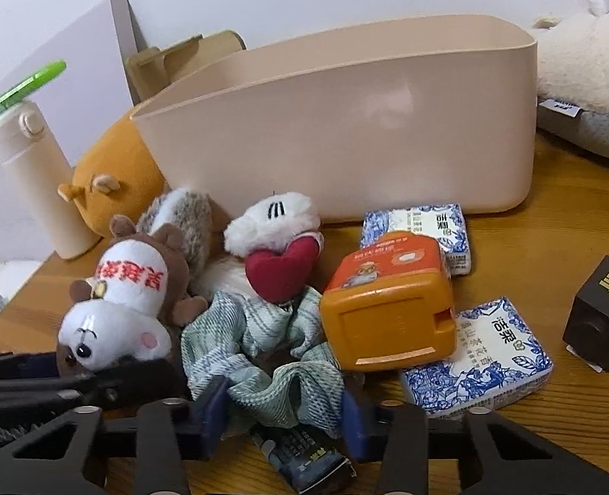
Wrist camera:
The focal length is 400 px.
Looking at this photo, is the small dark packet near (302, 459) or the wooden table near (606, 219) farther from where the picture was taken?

The wooden table is the farther one.

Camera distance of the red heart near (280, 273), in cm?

17.1 cm.

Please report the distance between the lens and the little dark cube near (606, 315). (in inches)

The little dark cube near (606, 315) sits about 5.2 in away.

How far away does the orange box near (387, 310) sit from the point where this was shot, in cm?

14.6 cm from the camera.

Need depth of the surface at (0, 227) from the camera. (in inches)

It's about 40.6 in away.

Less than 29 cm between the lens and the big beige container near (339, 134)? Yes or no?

Yes

